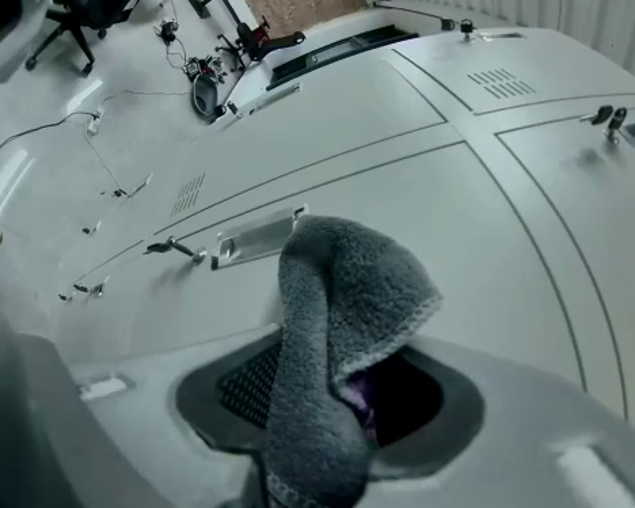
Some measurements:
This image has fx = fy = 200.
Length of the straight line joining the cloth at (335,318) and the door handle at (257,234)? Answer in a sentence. Taking depth into account, the cloth at (335,318) and the door handle at (257,234) are 0.124m apart.
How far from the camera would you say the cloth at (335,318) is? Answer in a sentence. The range from the camera to the cloth at (335,318) is 0.083m.
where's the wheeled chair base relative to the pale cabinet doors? It's on the floor to the left of the cabinet doors, at the top left of the view.
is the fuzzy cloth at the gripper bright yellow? no, it's dark grey
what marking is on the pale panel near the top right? rows of short dark slots
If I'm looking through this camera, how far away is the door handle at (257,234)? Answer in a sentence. In camera coordinates, the door handle at (257,234) has a depth of 0.182m.
